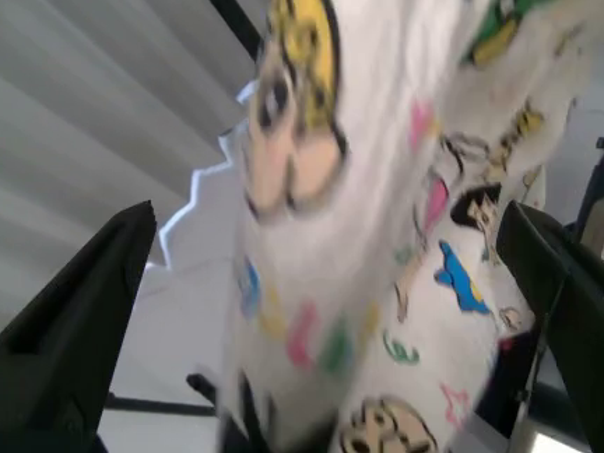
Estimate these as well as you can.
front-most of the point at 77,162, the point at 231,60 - the point at 77,162
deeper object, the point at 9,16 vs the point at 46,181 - the point at 46,181
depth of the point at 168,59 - 1.38m
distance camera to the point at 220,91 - 1.56m
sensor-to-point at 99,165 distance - 1.33m
